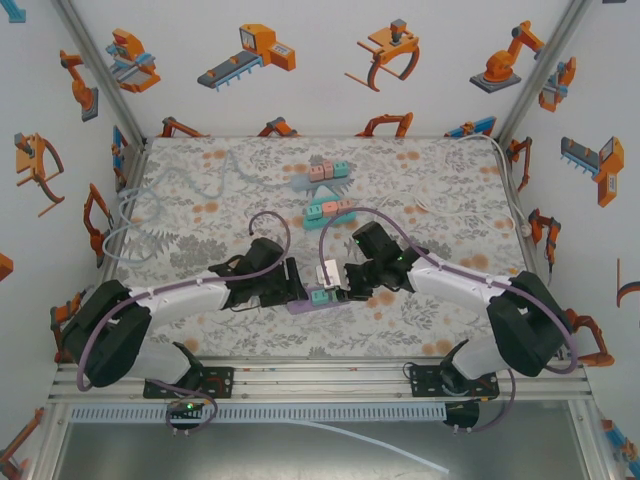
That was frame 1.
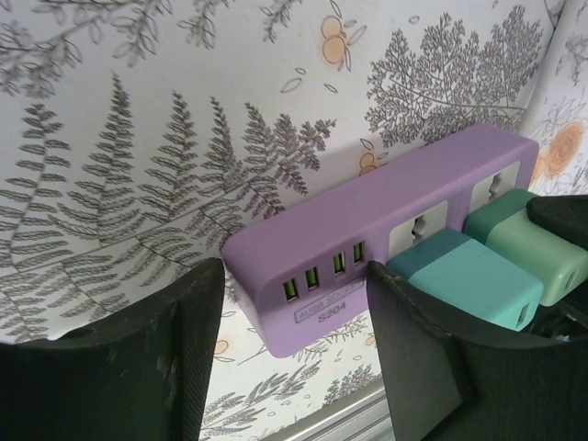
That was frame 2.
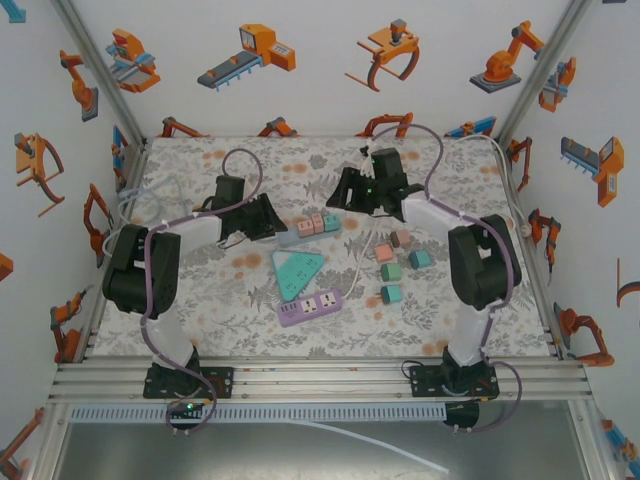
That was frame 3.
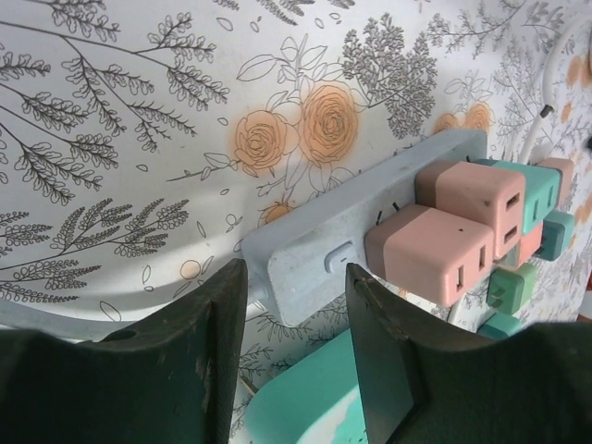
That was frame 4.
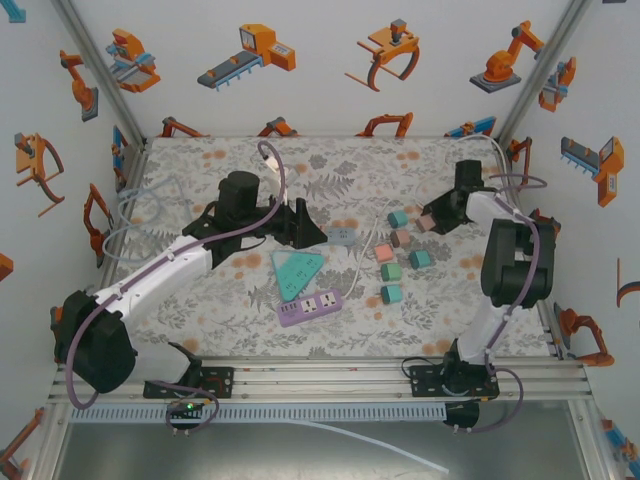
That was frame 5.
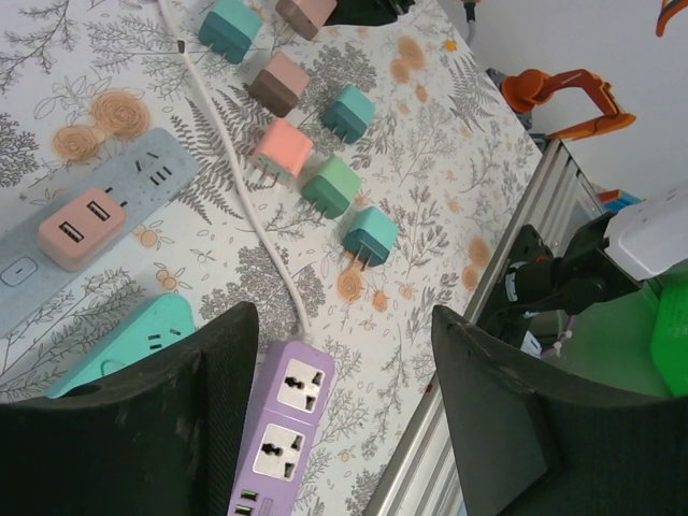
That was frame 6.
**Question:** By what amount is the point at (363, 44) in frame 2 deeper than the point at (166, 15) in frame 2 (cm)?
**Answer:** 3.6 cm.

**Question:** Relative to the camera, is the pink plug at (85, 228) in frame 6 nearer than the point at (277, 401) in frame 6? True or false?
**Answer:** True.

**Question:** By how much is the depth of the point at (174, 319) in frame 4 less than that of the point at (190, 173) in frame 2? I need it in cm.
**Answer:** 4.4 cm.

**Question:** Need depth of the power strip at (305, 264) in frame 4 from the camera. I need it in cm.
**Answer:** 16.5 cm.

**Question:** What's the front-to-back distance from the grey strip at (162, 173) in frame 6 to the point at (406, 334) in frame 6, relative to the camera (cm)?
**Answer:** 13.1 cm.

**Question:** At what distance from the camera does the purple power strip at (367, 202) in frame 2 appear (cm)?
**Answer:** 14.8 cm.

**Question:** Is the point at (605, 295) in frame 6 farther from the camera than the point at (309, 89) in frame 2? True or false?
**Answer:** True.

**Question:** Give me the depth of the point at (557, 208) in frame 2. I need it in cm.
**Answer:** 15.3 cm.

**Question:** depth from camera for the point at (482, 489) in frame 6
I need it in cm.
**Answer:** 9.2 cm.

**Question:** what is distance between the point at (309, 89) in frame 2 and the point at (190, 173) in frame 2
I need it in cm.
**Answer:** 5.6 cm.

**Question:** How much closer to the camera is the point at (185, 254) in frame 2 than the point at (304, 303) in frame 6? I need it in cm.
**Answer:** 23.4 cm.

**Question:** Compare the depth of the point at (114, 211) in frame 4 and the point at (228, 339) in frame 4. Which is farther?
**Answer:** The point at (114, 211) in frame 4.

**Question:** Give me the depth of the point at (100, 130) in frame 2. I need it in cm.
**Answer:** 11.1 cm.

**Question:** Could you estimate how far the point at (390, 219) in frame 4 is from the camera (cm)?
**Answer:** 18.7 cm.

